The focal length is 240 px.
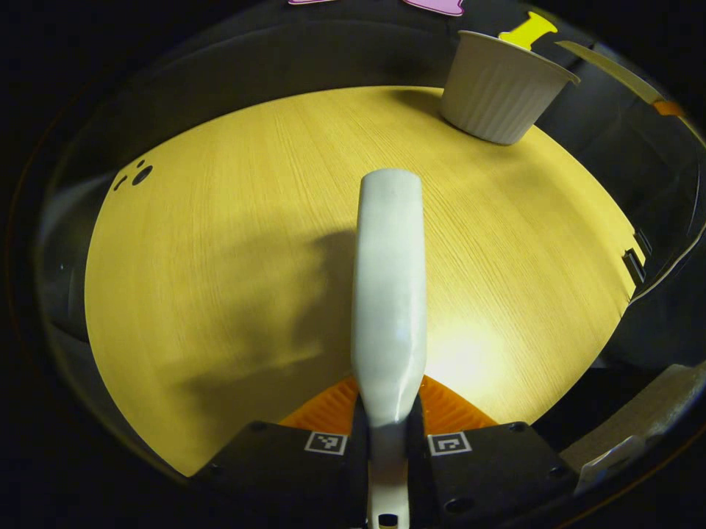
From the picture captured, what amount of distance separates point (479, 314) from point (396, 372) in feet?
0.463

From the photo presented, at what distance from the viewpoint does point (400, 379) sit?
3.63 inches

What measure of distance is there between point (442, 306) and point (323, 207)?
0.161 meters

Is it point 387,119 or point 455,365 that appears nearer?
point 455,365

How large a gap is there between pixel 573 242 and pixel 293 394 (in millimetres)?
414

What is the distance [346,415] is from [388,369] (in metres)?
0.034

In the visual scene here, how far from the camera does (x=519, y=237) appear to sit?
0.755 ft

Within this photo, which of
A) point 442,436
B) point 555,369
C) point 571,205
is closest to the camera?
point 442,436

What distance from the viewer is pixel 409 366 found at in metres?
0.094

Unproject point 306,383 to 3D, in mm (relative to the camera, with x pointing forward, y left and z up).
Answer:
(167, 41, -109)

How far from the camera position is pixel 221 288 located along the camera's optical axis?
0.198m

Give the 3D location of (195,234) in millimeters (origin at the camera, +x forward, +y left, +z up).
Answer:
(220, 178, 39)

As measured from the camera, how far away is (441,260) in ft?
0.707

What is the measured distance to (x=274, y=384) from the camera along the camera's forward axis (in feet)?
0.542

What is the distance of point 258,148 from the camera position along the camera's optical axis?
27.9 cm

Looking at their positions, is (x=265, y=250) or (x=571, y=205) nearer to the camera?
(x=265, y=250)

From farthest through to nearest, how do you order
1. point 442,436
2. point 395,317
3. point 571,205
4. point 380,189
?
1. point 571,205
2. point 380,189
3. point 395,317
4. point 442,436

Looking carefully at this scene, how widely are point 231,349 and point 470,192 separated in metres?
0.324

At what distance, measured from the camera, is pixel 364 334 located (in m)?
0.103

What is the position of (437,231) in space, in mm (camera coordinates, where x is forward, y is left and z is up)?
(229, -87, 40)

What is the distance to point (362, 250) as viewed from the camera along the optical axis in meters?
0.117

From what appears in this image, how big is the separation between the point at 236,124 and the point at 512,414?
0.612 m

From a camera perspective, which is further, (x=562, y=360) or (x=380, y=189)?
(x=562, y=360)
